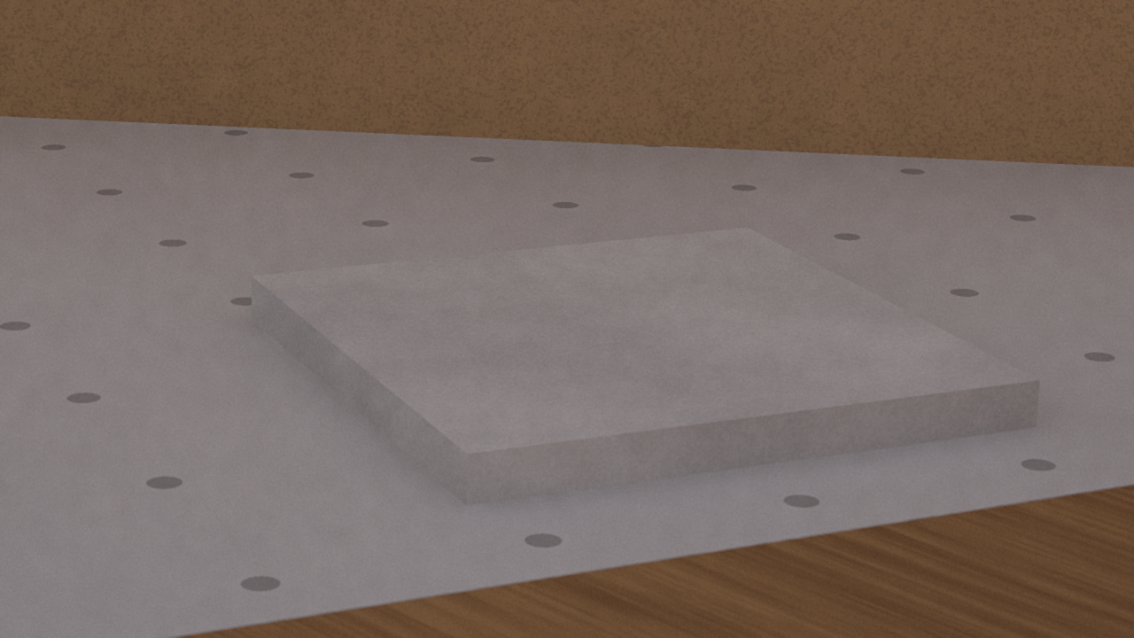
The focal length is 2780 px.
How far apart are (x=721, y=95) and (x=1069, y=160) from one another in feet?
0.252

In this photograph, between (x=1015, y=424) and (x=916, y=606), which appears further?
(x=1015, y=424)

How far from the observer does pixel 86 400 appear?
0.435m

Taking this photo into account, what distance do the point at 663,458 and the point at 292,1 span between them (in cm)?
23.3

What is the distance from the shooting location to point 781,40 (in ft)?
1.971

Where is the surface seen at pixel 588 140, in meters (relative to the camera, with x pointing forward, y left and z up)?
(0.611, -0.005, 0.039)

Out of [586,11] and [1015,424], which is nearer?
[1015,424]

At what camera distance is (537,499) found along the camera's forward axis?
1.306 ft

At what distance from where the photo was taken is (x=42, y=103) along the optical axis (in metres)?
0.620

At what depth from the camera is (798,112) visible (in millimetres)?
605

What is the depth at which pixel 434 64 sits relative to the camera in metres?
0.609

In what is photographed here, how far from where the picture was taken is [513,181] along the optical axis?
1.891 ft

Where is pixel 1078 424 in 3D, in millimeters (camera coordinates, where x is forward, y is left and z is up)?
(436, -80, -17)

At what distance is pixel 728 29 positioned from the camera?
601mm

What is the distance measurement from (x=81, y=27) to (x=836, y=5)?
6.55 inches

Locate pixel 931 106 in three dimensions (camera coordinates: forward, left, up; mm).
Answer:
(602, -79, 46)

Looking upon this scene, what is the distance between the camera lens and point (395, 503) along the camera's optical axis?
39.5 centimetres

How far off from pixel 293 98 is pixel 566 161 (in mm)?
66

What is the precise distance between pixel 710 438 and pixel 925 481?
3.2 centimetres

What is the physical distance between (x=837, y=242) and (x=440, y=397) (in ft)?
0.467

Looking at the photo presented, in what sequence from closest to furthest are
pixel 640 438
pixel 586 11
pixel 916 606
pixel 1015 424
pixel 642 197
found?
pixel 916 606 → pixel 640 438 → pixel 1015 424 → pixel 642 197 → pixel 586 11

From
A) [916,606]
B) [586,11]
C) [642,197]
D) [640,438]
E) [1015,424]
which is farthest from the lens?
[586,11]

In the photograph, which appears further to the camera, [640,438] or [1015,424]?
[1015,424]
